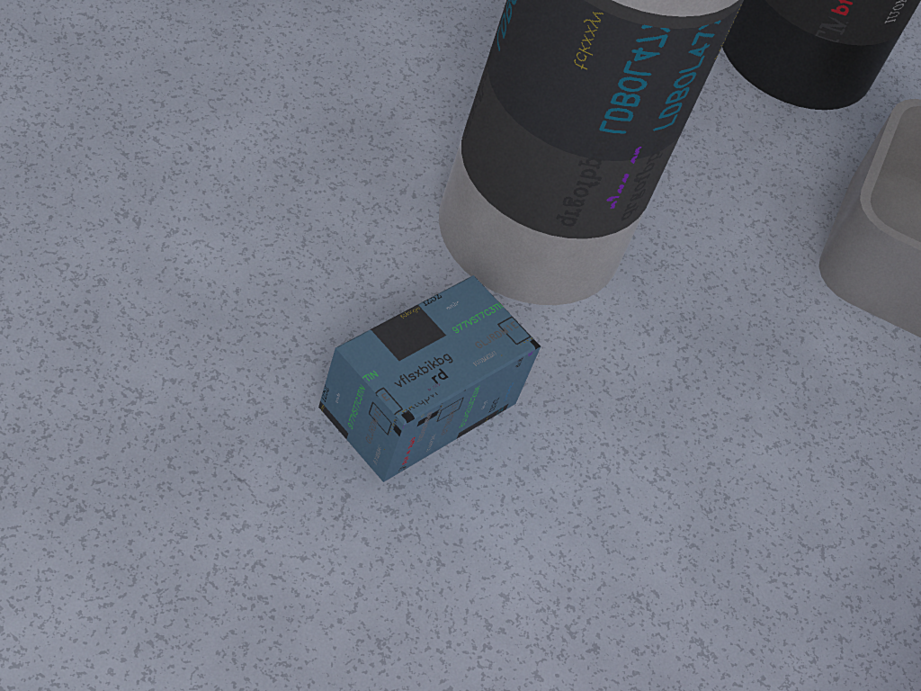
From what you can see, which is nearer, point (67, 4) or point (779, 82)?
point (67, 4)

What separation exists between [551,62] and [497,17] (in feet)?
0.633

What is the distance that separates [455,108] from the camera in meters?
0.710

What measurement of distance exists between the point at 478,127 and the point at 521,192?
0.097 ft

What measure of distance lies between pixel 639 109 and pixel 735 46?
20.9 cm

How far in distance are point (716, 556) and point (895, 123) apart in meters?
0.217

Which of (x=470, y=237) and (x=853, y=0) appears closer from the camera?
(x=470, y=237)

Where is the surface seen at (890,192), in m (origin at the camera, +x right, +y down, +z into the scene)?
(0.188, -0.067, 0.736)

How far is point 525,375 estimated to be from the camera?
605 mm

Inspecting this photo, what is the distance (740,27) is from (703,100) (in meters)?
0.039

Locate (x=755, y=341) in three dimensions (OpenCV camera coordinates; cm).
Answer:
(11.7, -0.2, 66.8)

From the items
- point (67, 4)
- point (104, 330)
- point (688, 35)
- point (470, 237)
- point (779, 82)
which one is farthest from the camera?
point (779, 82)

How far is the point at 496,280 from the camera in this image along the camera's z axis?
2.126 feet

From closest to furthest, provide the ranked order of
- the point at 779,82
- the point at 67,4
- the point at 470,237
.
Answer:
the point at 470,237
the point at 67,4
the point at 779,82

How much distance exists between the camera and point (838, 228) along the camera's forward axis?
0.690 metres

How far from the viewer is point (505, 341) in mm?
590

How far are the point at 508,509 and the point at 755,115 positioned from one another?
0.830 feet

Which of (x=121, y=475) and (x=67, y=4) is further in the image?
(x=67, y=4)

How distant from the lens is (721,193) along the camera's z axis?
716mm

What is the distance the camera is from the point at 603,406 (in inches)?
24.84

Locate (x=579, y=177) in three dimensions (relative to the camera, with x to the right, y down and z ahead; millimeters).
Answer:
(42, -60, 598)

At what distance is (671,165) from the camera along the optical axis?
71.9 centimetres

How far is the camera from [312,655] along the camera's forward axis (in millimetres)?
541
